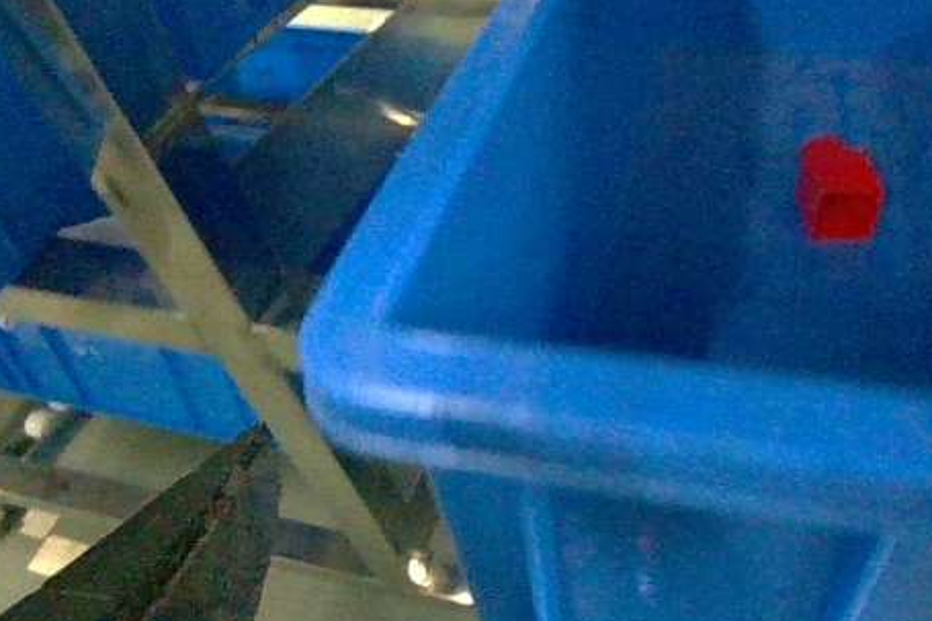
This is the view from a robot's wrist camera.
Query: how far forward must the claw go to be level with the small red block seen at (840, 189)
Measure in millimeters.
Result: Around 294 mm forward.
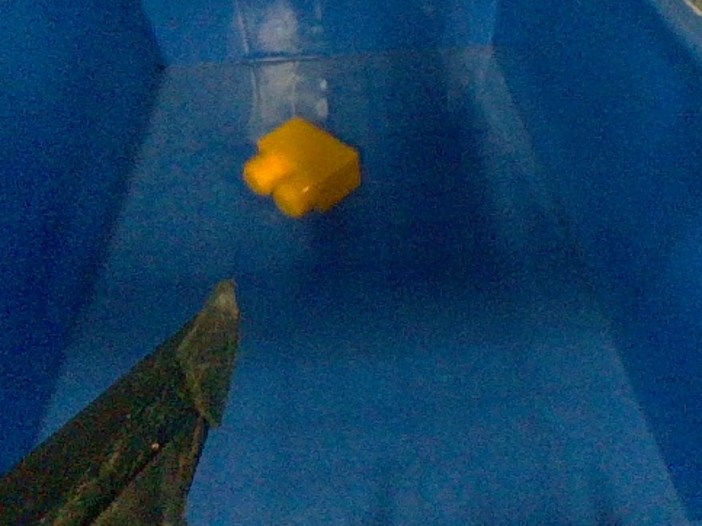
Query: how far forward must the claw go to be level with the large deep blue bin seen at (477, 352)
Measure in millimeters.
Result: Around 165 mm forward.
